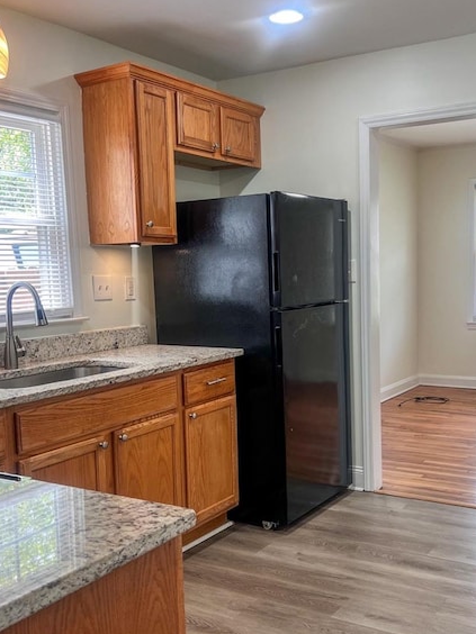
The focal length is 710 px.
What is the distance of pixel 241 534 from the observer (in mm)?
3452

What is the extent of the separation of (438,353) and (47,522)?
6635 mm

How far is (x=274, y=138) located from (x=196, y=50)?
2.34 ft

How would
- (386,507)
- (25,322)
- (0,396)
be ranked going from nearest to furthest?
(0,396) < (25,322) < (386,507)

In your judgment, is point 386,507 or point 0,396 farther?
point 386,507

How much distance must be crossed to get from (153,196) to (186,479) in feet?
4.37

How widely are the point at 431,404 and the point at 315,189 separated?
306cm

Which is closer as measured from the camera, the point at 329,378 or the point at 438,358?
the point at 329,378

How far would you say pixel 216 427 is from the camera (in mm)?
3347

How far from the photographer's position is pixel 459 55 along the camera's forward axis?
3.61m

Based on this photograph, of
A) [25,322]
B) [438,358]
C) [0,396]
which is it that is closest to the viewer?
[0,396]

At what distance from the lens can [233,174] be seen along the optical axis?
4.36 meters

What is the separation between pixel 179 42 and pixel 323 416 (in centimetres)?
205

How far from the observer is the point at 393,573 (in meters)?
2.91

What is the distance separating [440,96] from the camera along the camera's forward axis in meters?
3.68

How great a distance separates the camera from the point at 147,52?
3.77m

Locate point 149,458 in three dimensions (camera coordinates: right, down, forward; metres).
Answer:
(-0.37, 0.59, 2.95)

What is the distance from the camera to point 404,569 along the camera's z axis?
9.68 feet

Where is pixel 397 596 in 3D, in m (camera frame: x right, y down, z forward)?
(0.63, 1.10, 2.71)

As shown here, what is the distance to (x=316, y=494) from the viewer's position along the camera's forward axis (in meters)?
3.69

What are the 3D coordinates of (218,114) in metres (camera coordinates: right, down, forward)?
(-0.10, -1.08, 3.83)

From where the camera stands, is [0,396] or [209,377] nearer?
[0,396]

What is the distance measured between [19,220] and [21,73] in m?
0.64
